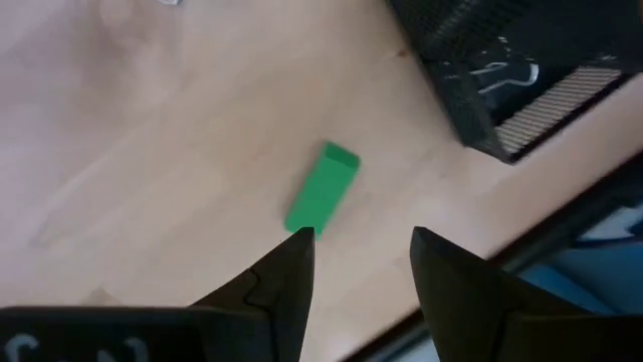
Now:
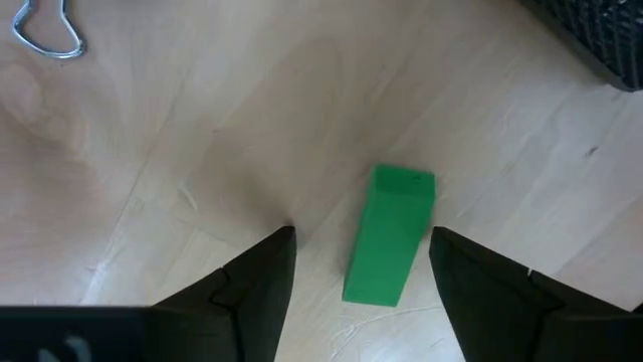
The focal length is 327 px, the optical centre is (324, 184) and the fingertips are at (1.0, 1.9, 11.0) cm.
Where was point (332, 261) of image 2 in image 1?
[277, 203]
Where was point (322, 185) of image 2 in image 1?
[285, 149]
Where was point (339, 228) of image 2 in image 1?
[288, 181]
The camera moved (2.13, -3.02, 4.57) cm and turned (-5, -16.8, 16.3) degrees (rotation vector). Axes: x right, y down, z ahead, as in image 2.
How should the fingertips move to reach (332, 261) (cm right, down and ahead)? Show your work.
Same point in image 1: (277, 203)
Lens distortion: small
With the camera's turn undone = (277, 203) rotated by (5, 16.8, -16.3) degrees = (376, 173)
Disparity in y = 173 - 261 = -88 px
Pixels from centre = 173 - 184 = -11 px
Depth = (focal length · move down - pixels from centre · move ahead) / disparity = (327 · (-3.02) - (-11) · 4.57) / (-88) = (-987.54 - (-50.27)) / (-88) = -937.27 / (-88) = 10.7 cm
Right of the camera = (x - centre x) · depth / focal length = (332 - 324) · 10.7 / 327 = 0.3 cm
Down from the camera = (y - centre y) · depth / focal length = (261 - 184) · 10.7 / 327 = 2.5 cm
Offset = (right, down, depth) - fingertips = (0.3, 2.5, 10.7) - (1.0, 1.9, 11.0) = (-0.7, 0.6, -0.3) cm
Between the fingers? yes
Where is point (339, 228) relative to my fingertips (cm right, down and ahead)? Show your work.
Same point in image 1: (288, 181)
Lens distortion: small
With the camera's turn undone = (288, 181) rotated by (5, 16.8, -16.3) degrees = (380, 149)
Disparity in y = 149 - 228 = -79 px
Pixels from centre = 149 - 184 = -35 px
Depth = (focal length · move down - pixels from centre · move ahead) / disparity = (327 · (-3.02) - (-35) · 4.57) / (-79) = (-987.54 - (-159.95)) / (-79) = -827.59 / (-79) = 10.5 cm
Right of the camera = (x - centre x) · depth / focal length = (339 - 324) · 10.5 / 327 = 0.5 cm
Down from the camera = (y - centre y) · depth / focal length = (228 - 184) · 10.5 / 327 = 1.4 cm
Offset = (right, down, depth) - fingertips = (0.5, 1.4, 10.5) - (1.0, 1.9, 11.0) = (-0.5, -0.5, -0.5) cm
Between the fingers? yes
